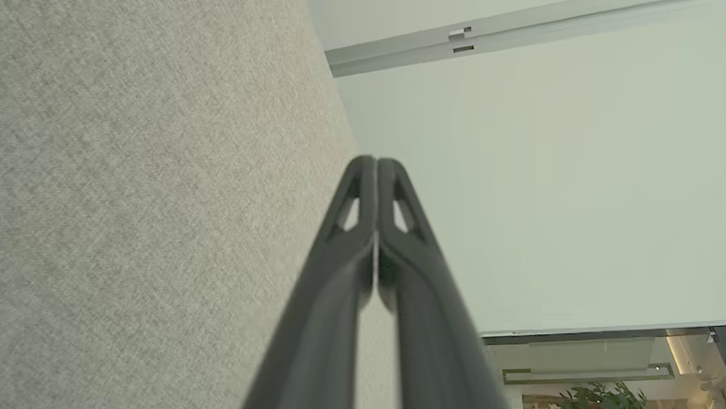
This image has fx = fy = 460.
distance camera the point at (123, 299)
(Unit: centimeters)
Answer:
Looks like 17.1 cm.
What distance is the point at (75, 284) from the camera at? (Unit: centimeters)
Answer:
It's about 15.3 cm away.
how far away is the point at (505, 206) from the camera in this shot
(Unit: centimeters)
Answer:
The point at (505, 206) sits about 94.0 cm away.
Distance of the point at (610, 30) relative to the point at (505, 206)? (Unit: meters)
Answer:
roughly 0.392 m
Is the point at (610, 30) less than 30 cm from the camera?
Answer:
No
